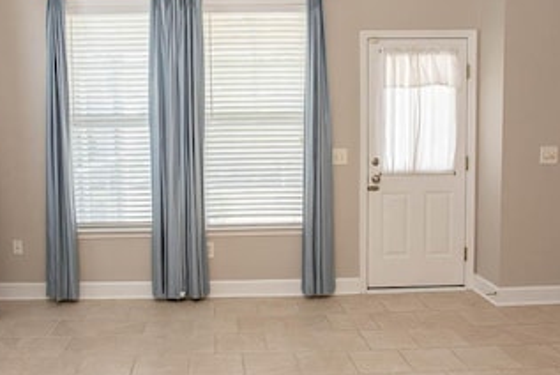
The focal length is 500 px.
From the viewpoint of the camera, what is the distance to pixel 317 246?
4292mm

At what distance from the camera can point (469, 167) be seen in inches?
178

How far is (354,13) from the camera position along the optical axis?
4.24 meters

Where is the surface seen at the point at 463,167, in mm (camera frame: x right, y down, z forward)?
(1576, -191, 4538)

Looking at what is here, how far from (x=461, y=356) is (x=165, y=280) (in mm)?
2290

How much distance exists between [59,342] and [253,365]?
1380 millimetres

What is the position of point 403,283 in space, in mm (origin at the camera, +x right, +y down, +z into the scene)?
(1059, 834, 4568)

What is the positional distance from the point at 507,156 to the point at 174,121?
2698 millimetres

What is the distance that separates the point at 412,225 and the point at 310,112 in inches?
53.8

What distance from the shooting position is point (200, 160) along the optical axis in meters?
4.09

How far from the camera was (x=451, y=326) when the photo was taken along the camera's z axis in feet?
12.6

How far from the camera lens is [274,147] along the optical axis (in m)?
4.31

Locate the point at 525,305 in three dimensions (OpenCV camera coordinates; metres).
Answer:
(1.94, 0.93, 4.28)

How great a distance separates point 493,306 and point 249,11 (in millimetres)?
3120

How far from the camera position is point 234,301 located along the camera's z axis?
424 centimetres

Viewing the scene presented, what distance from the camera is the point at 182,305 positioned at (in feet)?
13.5

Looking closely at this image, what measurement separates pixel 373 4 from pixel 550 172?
1977 mm

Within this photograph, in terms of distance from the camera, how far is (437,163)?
4.51 meters
